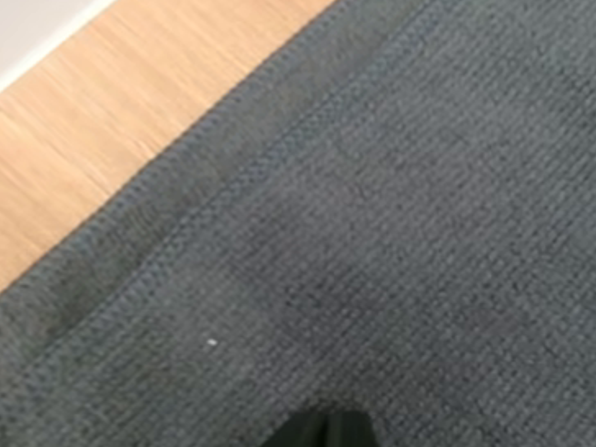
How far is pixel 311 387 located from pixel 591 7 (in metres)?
0.110

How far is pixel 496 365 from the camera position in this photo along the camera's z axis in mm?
128

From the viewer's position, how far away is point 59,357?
13.7 cm

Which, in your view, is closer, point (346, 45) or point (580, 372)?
point (580, 372)

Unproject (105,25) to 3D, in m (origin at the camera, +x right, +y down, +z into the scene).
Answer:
(-0.042, -0.044, 0.154)

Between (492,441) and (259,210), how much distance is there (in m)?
0.069

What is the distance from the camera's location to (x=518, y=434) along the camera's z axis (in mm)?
124

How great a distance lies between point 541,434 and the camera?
12.4cm

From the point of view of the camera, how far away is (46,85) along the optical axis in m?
0.150

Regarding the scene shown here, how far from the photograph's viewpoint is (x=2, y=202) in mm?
143

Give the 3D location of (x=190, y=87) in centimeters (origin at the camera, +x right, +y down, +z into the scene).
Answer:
(-2.3, -2.9, 14.7)

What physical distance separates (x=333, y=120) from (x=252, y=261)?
0.118 ft

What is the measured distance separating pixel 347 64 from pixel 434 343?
0.065 meters

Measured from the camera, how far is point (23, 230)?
0.462 feet

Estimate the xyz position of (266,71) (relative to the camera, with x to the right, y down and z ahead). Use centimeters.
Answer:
(-0.6, -3.3, 14.7)

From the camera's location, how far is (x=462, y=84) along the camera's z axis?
0.474ft

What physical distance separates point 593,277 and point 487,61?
55mm

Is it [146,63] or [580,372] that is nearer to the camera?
[580,372]

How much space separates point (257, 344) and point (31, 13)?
83mm

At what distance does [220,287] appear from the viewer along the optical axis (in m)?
0.138
